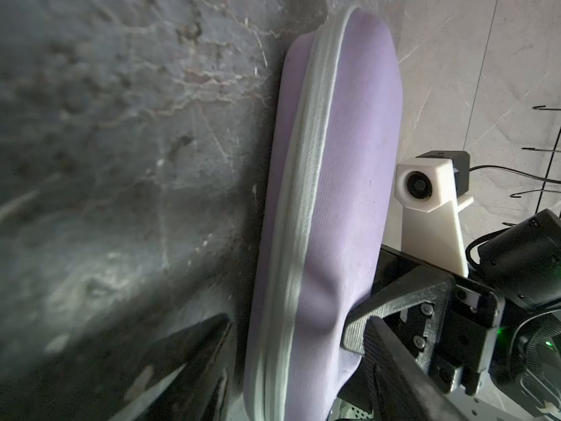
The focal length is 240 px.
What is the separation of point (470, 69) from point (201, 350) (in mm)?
690

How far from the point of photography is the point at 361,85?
3.08 inches

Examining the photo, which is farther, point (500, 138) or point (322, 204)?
point (500, 138)

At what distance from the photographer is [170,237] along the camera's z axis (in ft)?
0.216

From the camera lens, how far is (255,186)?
96 mm

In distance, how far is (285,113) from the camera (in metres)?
0.090

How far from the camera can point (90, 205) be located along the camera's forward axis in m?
0.049

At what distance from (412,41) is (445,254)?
0.587 meters

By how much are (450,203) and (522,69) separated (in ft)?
1.866

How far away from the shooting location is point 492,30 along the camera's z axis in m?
0.453

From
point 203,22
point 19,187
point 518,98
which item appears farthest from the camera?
point 518,98

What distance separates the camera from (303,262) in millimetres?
80

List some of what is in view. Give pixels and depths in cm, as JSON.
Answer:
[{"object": "dent", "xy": [322, 302], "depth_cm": 8.2}]

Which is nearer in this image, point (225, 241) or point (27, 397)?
point (27, 397)

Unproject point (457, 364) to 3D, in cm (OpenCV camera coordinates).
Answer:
(10.7, 8.7, 13.7)

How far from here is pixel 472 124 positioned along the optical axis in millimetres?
493

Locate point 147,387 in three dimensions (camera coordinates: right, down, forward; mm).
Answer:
(-36, 45, 69)

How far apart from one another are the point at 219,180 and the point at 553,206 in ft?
2.281
